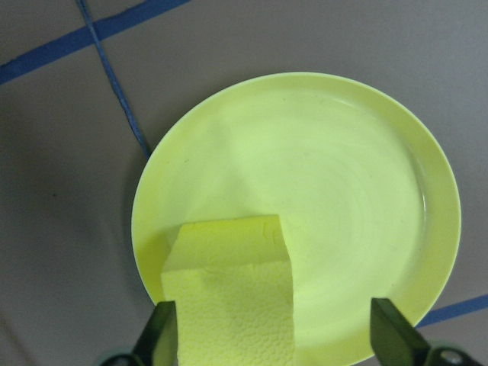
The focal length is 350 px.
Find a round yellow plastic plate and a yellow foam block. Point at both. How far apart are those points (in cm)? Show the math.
Round yellow plastic plate: pixel (366, 197), depth ≈ 22.7 cm
Yellow foam block: pixel (232, 305), depth ≈ 18.2 cm
Offset across the image ≈ 10.0 cm
Depth offset = 22.7 - 18.2 = 4.5 cm
Straight-line distance = √(offset across the image² + depth offset²) = √(10.0² + 4.5²) = 11.0 cm
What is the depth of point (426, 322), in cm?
25.9
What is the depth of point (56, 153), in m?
0.219
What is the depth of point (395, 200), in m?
0.228
